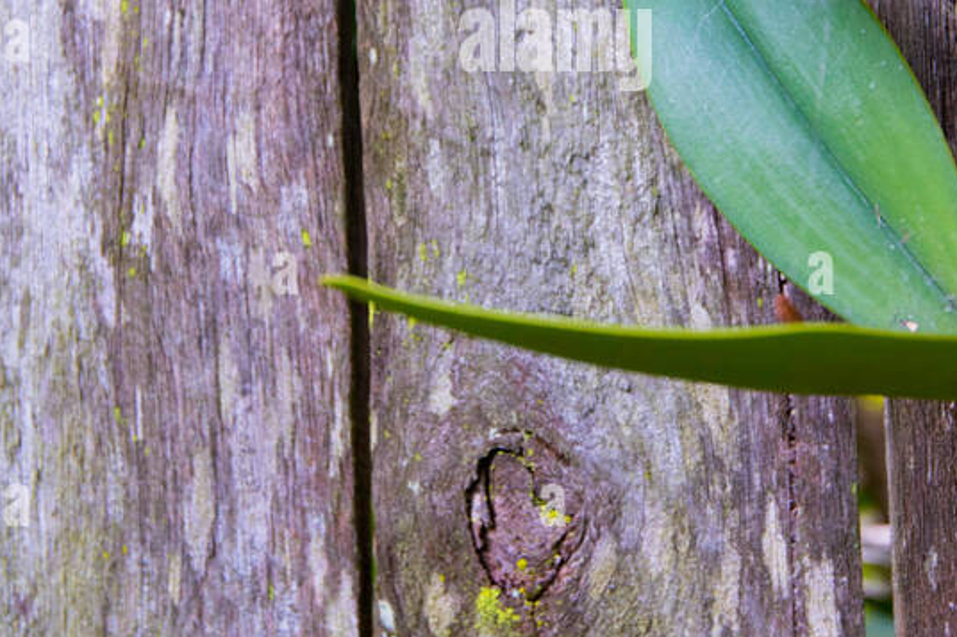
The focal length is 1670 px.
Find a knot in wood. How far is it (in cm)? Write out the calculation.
Position in the image: (524, 516)
Edge pixels: (518, 436), (529, 600)
Apparent size = √((529 − 518)² + (600 − 436)²) = 164 px
Physical size ≈ 4.6 cm
Distance from the camera = focal length × physical size ÷ apparent size = 1670 × 4.6 ÷ 164 = 46.8 cm
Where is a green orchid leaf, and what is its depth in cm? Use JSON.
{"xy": [770, 352], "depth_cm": 34.0}
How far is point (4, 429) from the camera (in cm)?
48.2
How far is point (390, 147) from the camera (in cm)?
47.5
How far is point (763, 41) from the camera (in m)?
0.425
